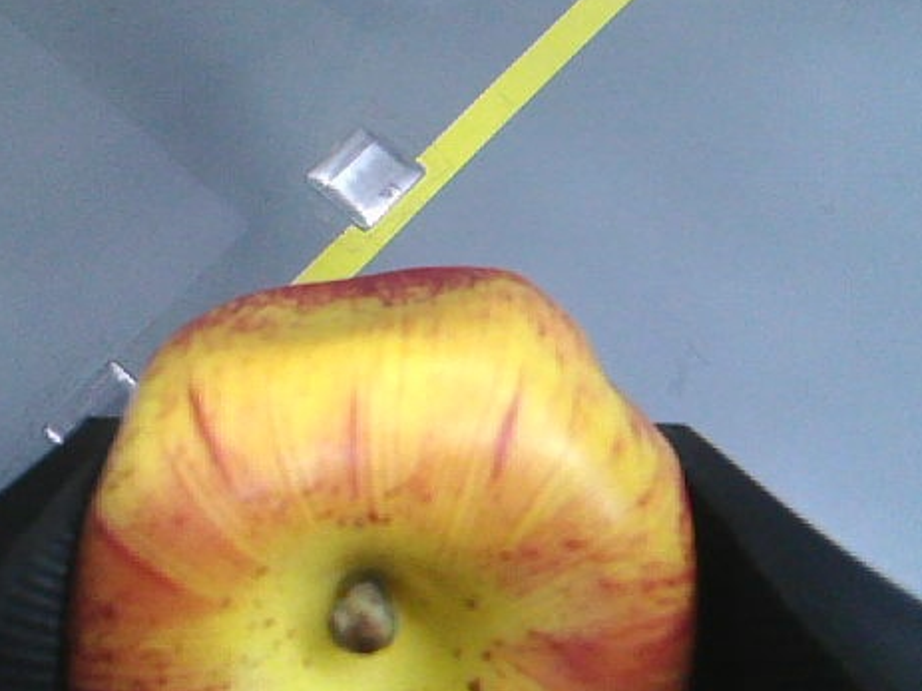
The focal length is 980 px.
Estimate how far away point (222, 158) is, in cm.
133.7
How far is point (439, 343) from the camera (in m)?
0.099
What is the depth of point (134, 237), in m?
1.298
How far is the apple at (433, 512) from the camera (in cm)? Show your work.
Physical span: about 6.0 cm
Edge pixels: (88, 512), (688, 512)
Span in pixels = 688 - 88 = 600 px
Distance from the camera = focal length * physical span / span in pixels = 980 * 6.0 / 600 = 9.8 cm
